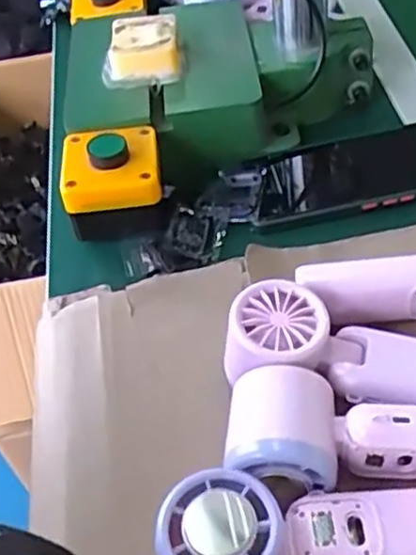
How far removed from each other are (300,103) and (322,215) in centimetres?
11.0

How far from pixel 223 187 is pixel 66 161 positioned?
11.8 cm

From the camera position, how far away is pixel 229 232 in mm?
505

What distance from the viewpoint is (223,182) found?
1.749ft

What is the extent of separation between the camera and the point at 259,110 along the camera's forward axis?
1.742 ft

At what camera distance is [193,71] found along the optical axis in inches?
21.38

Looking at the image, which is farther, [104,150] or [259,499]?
[104,150]

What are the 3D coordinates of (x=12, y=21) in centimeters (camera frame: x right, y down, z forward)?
(-28.5, -37.6, 103.5)

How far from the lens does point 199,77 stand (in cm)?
53.7

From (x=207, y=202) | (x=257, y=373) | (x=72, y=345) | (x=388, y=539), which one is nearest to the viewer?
(x=388, y=539)

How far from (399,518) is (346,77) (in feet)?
1.213

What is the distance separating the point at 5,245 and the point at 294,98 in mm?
534

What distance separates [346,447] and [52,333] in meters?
0.211

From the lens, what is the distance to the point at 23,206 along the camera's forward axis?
0.960 metres

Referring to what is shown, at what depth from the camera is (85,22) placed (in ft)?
2.044

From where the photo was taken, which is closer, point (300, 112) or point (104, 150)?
point (104, 150)

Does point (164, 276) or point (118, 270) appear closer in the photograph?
point (164, 276)

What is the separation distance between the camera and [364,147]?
72.8 centimetres

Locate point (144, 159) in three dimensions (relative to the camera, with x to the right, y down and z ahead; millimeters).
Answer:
(-44, -82, 483)

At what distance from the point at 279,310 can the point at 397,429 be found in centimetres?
8.8

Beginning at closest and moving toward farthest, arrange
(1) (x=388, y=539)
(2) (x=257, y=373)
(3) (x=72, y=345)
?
(1) (x=388, y=539) → (2) (x=257, y=373) → (3) (x=72, y=345)

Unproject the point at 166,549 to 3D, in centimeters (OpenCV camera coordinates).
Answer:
(-1.7, 11.7, 30.2)

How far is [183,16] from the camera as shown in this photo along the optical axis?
22.52 inches
